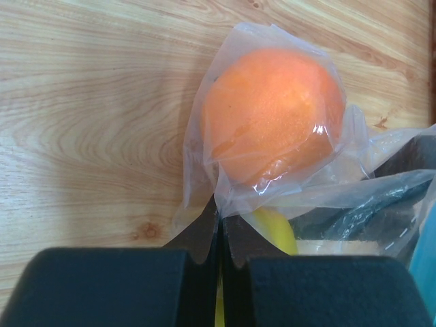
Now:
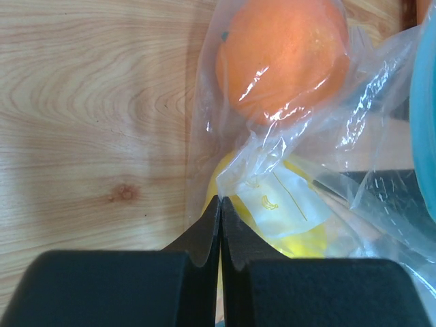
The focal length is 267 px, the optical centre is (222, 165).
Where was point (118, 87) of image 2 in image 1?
[152, 133]
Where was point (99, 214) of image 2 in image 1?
hidden
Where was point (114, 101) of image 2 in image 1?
[147, 146]
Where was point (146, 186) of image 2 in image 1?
[168, 225]
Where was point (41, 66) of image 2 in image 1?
[88, 115]
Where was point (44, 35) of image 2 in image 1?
[93, 88]
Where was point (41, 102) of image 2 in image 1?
[83, 147]
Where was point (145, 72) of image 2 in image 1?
[178, 119]
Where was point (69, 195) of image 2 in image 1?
[99, 232]
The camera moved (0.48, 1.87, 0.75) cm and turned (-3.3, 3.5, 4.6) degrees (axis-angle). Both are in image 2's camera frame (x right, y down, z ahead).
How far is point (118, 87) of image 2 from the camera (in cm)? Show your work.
Same point in image 1: (152, 133)
Lens distortion: small
With the camera's turn undone = (152, 133) rotated by (3.3, -3.5, -4.6) degrees = (131, 123)
Disparity in y = 123 − 87 = 36 px
Pixels from centre = 123 − 165 = -42 px
Depth = (focal length × move down − pixels from centre × move ahead) / disparity = (267 × 1.87 − (-42) × 0.75) / 36 = (499.29 − (-31.5)) / 36 = 530.79 / 36 = 14.7 cm
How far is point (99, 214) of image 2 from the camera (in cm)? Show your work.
Same point in image 1: hidden, so can't triangulate
Estimated depth ≈ 14.5 cm
